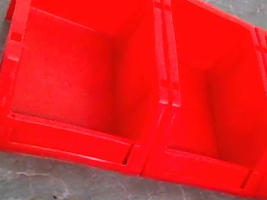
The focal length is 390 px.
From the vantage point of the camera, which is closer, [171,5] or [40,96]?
[40,96]

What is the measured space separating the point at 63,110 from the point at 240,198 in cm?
20.0

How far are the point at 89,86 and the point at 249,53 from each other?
6.59 inches

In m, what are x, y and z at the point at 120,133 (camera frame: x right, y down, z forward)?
(-0.011, 0.030, 0.338)

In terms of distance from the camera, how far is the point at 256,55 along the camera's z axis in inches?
15.32

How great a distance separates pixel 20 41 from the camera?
9.97 inches

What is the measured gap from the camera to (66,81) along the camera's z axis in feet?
1.166

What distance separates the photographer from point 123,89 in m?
0.354

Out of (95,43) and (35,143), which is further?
(95,43)

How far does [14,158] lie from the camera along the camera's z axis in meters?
0.294

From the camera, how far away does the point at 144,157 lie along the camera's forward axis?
0.300 m

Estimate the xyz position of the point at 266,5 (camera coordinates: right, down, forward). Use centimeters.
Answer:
(22.0, -15.5, 64.7)

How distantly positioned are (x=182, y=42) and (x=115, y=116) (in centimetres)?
12.3

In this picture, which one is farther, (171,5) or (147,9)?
(171,5)

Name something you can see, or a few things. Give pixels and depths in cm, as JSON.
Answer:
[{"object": "tray", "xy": [159, 165], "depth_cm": 30.6}]

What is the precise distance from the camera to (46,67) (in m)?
0.352

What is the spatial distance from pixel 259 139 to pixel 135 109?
0.120 m

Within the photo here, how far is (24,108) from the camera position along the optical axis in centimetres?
31.9
